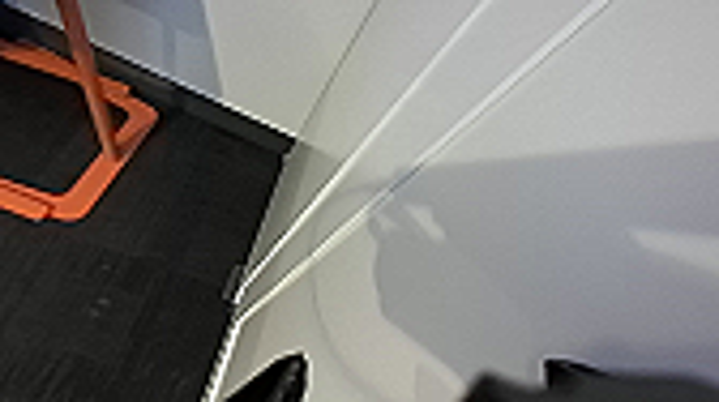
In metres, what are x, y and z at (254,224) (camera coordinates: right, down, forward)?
(-0.301, 0.039, 1.156)

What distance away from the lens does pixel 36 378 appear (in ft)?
2.571

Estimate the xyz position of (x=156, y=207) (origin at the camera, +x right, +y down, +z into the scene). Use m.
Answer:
(-0.540, -0.012, 1.042)

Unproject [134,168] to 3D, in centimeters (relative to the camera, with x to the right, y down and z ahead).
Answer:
(-60.9, -11.9, 106.0)

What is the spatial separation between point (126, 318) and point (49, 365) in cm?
16.1

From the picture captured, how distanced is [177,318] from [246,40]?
0.732 metres

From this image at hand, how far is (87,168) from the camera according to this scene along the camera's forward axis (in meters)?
0.995

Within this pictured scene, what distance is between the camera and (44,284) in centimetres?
85.4

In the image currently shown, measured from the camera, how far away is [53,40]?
1.075m

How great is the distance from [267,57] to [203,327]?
2.384ft

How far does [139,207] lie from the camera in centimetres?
102.1

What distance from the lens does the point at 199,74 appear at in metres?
1.109

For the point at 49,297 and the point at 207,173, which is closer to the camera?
the point at 49,297

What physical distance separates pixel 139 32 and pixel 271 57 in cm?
35.8

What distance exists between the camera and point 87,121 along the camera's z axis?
104.9 cm

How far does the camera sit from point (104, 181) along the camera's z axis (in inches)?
39.42

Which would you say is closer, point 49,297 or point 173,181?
point 49,297

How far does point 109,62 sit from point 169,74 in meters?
0.167

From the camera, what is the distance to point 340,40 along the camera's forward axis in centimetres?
96.9

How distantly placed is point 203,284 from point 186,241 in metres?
0.127

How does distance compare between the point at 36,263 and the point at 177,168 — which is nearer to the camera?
the point at 36,263

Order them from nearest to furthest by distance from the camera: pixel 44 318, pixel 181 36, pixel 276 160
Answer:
pixel 44 318 < pixel 181 36 < pixel 276 160

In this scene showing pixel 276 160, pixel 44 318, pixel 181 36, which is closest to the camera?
pixel 44 318
